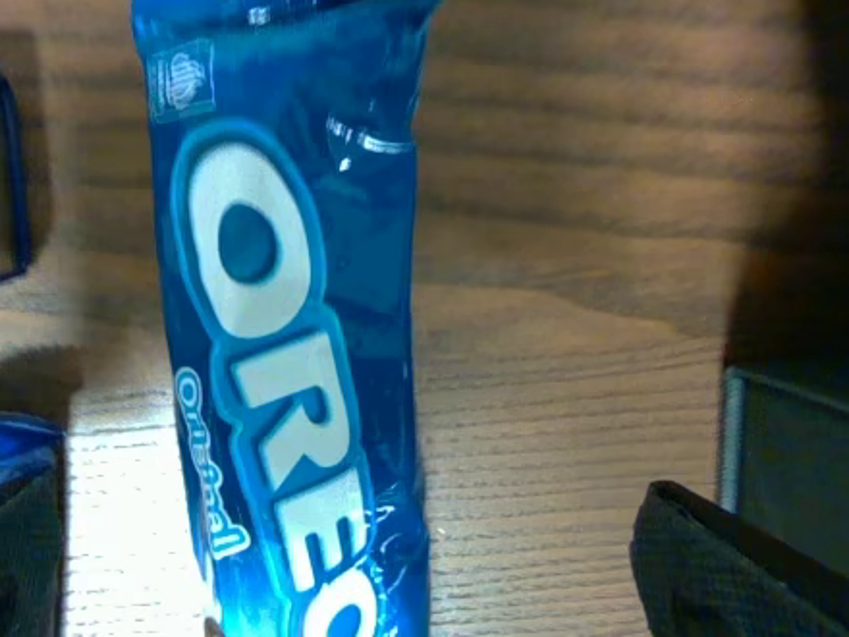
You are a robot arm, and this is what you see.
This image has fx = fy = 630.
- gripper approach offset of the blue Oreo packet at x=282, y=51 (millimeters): 26
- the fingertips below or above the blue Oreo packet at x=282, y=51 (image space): below
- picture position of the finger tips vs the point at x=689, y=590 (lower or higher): higher
